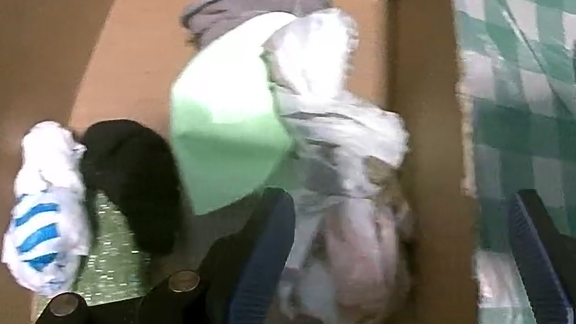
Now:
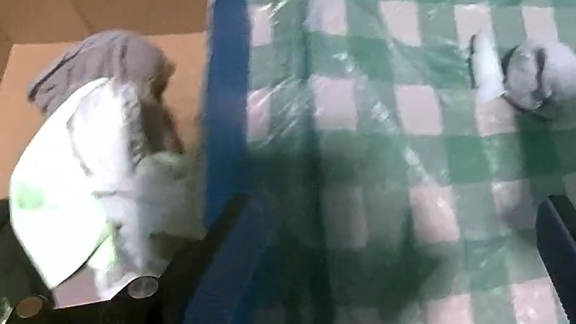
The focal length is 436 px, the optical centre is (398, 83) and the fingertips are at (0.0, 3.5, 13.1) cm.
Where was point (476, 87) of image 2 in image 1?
out of view
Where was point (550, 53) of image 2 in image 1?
out of view
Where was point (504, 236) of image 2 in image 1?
out of view
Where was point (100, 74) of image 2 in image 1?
[280, 8]
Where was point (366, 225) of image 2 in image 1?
[501, 183]
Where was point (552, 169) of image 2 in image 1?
out of view
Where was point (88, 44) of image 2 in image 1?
out of view
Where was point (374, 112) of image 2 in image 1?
[507, 89]
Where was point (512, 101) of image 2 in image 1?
out of view
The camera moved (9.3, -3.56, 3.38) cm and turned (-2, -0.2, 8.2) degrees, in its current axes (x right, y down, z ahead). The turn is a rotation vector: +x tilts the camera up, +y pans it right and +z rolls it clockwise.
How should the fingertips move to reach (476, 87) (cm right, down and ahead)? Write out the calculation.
In image 1: out of view, so can't triangulate
Depth ~ 30.3 cm
Right of the camera = (x - centre x) * depth / focal length = (476 - 398) * 30.3 / 436 = 5.4 cm
Down from the camera = (y - centre y) * depth / focal length = (87 - 83) * 30.3 / 436 = 0.3 cm
Offset = (right, down, depth) - fingertips = (5.4, 0.3, 30.3) - (0.0, 3.5, 13.1) = (5.4, -3.2, 17.2) cm
Between the fingers? no
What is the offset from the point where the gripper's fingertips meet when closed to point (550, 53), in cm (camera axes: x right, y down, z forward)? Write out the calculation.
In image 1: out of view, so can't triangulate
Depth ~ 28.0 cm
Right of the camera ~ 10.2 cm
Down from the camera ~ -2.0 cm
Offset = (right, down, depth) - fingertips = (10.2, -2.0, 28.0) - (0.0, 3.5, 13.1) = (10.2, -5.5, 14.9) cm
Between the fingers? no
